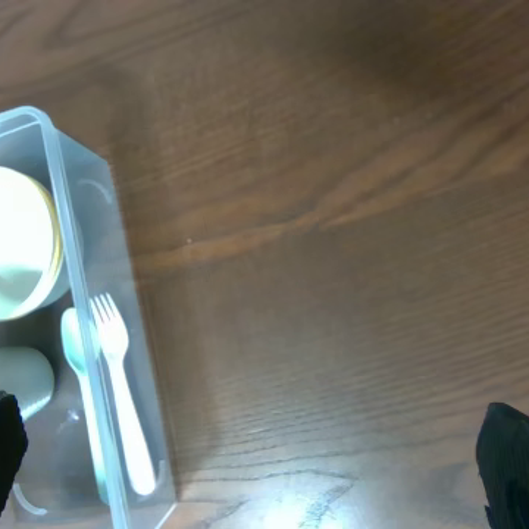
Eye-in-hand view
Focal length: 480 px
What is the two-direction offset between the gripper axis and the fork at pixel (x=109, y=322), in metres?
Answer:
It's 0.110 metres left and 0.132 metres down in the gripper's frame.
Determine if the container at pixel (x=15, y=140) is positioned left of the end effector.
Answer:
yes
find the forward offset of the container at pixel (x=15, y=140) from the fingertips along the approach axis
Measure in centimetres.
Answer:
I'd say 26.4 centimetres.
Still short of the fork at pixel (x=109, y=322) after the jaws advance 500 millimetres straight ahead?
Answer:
no
